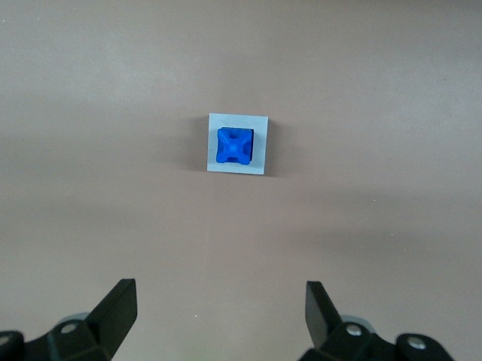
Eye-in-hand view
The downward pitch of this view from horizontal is 78 deg.
